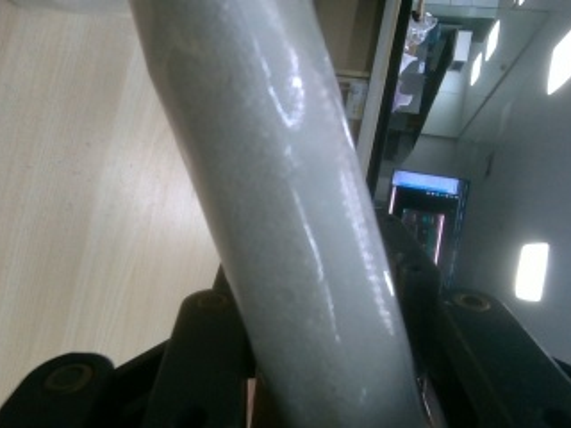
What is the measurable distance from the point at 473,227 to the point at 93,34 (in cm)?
438.0

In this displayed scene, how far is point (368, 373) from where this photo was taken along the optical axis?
0.204 feet

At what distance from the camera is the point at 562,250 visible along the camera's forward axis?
3029 millimetres

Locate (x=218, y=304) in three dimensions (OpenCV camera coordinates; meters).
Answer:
(-0.013, 0.018, 0.077)

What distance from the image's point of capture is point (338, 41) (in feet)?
6.17

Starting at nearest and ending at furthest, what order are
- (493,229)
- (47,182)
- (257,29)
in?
(257,29), (47,182), (493,229)

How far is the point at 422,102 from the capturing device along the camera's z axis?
3.61 meters

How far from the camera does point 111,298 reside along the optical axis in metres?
0.29

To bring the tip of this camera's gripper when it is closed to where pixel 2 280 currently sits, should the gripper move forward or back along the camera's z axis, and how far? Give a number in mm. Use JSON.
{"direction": "forward", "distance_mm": 83}

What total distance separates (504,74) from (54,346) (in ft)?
15.31

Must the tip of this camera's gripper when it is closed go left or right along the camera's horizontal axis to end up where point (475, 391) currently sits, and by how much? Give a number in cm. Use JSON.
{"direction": "right", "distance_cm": 2.0}

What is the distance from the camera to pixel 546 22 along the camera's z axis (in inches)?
143.23

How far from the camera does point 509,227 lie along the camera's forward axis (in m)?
3.63

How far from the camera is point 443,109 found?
404.2 centimetres

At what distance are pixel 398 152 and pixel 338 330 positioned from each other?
4.03m

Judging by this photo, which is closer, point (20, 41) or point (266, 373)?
point (266, 373)

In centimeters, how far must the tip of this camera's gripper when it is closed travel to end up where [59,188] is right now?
17.7

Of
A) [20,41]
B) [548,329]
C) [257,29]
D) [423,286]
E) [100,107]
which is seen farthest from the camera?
[548,329]

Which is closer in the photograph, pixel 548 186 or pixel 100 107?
pixel 100 107

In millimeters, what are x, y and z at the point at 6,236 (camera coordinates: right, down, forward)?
(-140, 11, 193)

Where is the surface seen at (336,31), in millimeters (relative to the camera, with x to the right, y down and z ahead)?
(248, -892, 1886)

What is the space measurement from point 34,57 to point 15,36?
1.3cm

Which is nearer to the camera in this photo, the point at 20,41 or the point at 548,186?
the point at 20,41

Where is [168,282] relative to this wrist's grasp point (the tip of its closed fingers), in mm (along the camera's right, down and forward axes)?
(-122, 61, 266)

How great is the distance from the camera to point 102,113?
0.25 m

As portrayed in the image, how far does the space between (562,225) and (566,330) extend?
81.3 centimetres

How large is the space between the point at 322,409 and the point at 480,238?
14.394 feet
